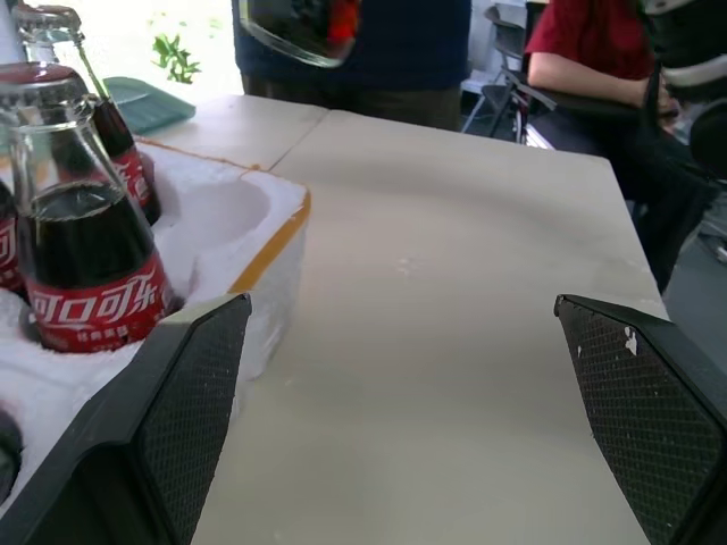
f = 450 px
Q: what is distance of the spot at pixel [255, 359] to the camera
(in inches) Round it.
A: 11 inches
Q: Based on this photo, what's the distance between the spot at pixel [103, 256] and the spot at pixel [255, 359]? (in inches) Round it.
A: 5 inches
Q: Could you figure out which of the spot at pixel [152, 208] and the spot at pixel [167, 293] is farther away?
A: the spot at pixel [152, 208]
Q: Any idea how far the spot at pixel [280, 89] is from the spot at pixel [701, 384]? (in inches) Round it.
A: 32 inches
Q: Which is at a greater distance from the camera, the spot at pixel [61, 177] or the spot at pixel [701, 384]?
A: the spot at pixel [61, 177]
